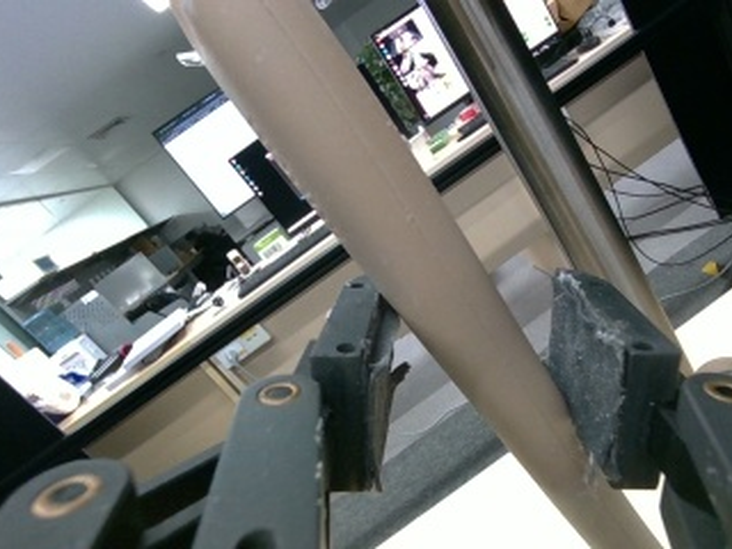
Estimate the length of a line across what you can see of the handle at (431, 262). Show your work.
Physical size ≈ 1.7 cm
Edges: (386, 296), (465, 238)
Size in the image = √((465 − 386)² + (296 − 238)²) = 98 px
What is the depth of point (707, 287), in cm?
151.4
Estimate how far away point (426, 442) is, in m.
1.676
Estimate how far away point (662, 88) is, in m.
1.282
